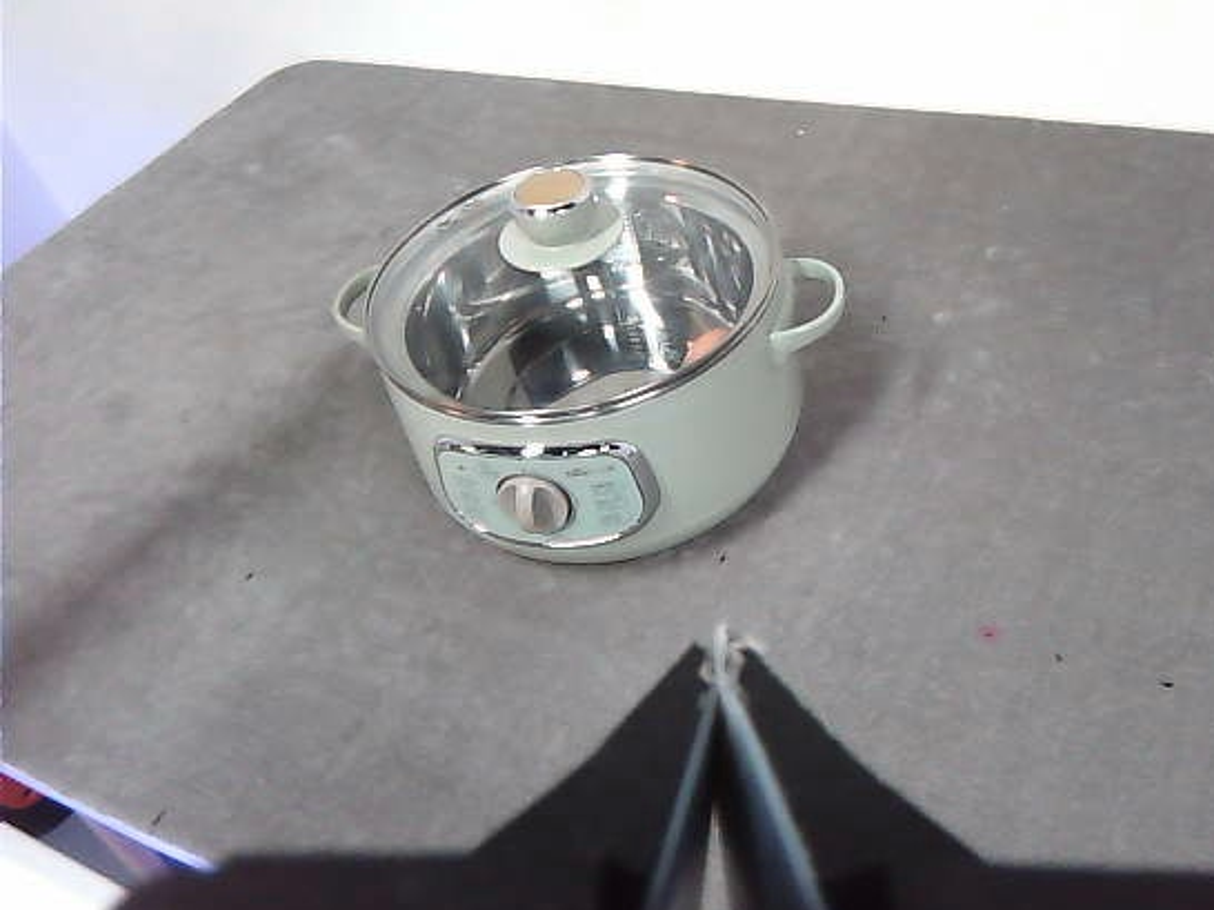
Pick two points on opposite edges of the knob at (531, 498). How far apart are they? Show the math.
Real size: about 3.9 cm
Edges: (508, 478), (562, 525)
Size in the image = sqrt((562 - 508)^2 + (525 - 478)^2) = 72 px
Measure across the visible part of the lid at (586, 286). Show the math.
Real size: about 23.6 cm
Edges: (369, 331), (774, 249)
Size in the image = sqrt((774 - 369)^2 + (331 - 249)^2) = 413 px
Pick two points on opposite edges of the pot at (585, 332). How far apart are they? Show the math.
Real size: about 23.4 cm
Edges: (418, 457), (780, 252)
Size in the image = sqrt((780 - 418)^2 + (457 - 252)^2) = 416 px
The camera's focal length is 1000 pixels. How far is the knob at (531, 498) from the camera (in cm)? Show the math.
Depth = focal length * real size / size in the image = 1000 * 3.9 / 72 = 54.2 cm
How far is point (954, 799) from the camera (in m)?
0.481
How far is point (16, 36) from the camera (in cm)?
133.3
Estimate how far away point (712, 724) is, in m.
0.113
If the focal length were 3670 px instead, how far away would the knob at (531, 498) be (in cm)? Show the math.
Depth = focal length * real size / size in the image = 3670 * 3.9 / 72 = 198.8 cm
